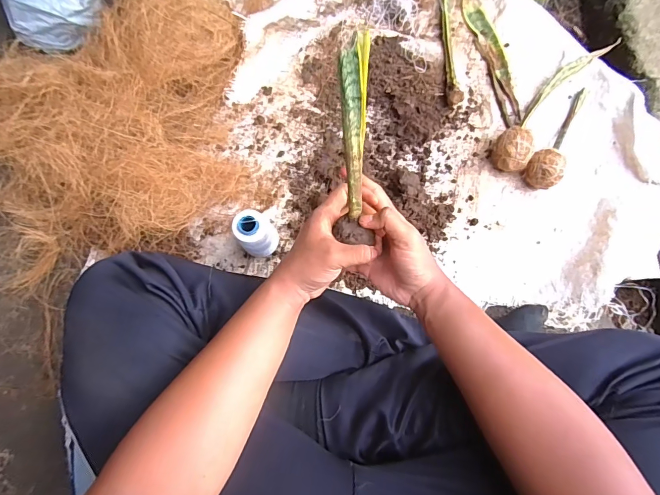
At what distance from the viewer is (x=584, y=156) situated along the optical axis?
65.3 cm

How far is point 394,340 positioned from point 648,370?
0.27 metres

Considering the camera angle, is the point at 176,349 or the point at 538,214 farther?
the point at 538,214

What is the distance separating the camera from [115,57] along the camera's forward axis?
550mm

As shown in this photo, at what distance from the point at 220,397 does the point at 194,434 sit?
1.45 inches

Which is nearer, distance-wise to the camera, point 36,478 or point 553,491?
point 553,491

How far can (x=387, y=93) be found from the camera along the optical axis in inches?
25.63

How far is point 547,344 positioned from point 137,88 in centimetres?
64.9

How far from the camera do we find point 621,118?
2.112ft

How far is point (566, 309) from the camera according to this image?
568 millimetres

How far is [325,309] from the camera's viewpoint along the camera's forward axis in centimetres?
52.0

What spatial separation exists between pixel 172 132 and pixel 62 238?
0.744ft

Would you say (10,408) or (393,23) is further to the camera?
(393,23)

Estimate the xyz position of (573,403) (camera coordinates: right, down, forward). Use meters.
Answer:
(0.216, 0.137, 0.330)

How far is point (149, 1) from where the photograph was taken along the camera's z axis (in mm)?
528

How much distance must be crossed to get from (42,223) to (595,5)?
1.11m

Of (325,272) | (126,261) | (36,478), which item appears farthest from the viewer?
(36,478)

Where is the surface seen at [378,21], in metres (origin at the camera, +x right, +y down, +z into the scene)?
(0.090, -0.416, 0.678)

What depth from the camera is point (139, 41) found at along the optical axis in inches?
21.26

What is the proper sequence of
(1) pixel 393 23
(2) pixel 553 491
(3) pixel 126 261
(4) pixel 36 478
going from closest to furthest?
(2) pixel 553 491 → (3) pixel 126 261 → (4) pixel 36 478 → (1) pixel 393 23

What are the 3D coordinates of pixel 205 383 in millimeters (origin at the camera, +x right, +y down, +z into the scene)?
(-122, 134, 377)

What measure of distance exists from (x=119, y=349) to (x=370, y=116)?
50.6 centimetres

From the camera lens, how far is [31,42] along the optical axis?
2.011 feet
